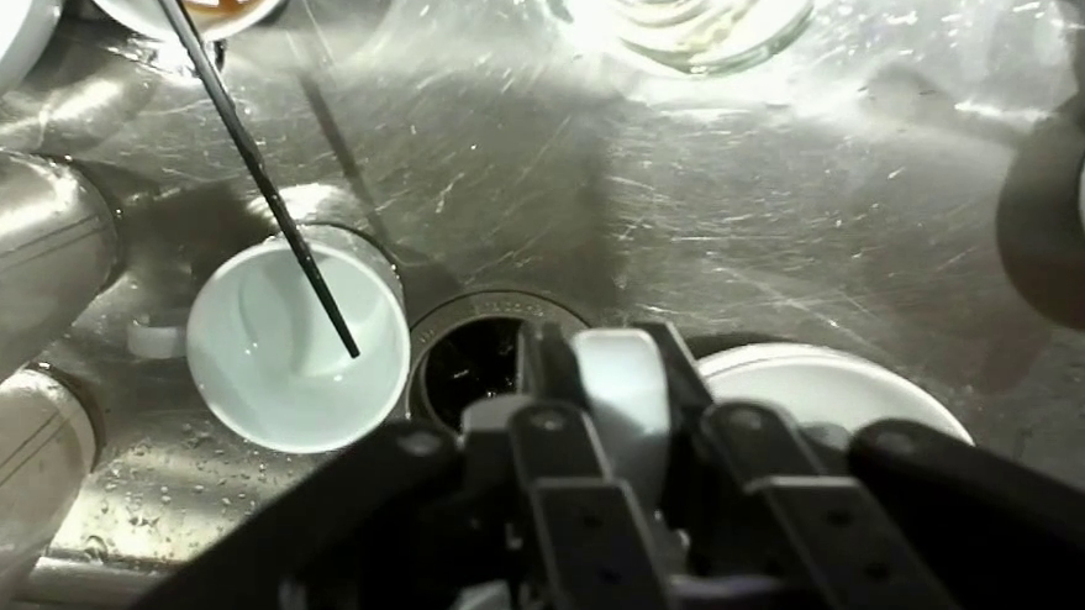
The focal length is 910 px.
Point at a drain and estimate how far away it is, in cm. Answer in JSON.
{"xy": [464, 337], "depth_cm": 43.1}
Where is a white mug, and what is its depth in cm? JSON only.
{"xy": [294, 395], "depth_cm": 39.2}
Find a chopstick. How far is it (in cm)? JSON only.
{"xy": [179, 22], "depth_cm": 31.6}
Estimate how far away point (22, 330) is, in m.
0.300
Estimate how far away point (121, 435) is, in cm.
44.7
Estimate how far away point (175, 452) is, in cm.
44.8
